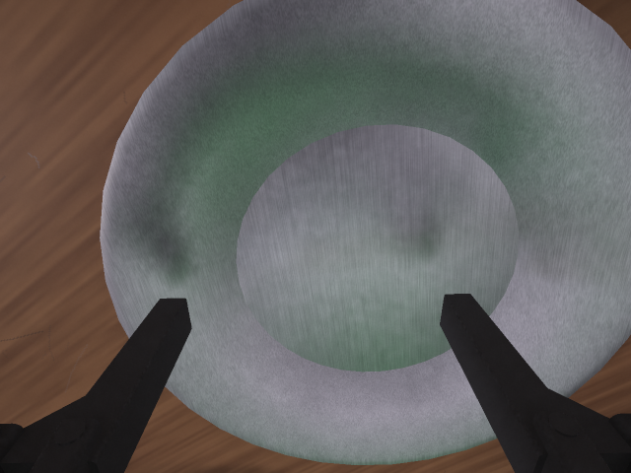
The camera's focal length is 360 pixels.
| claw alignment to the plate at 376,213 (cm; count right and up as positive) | (+2.0, +2.2) |
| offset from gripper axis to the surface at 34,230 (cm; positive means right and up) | (-9.7, +1.5) |
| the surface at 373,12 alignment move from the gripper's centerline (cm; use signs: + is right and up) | (+1.4, +7.7) |
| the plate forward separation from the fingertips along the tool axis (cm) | 2.3 |
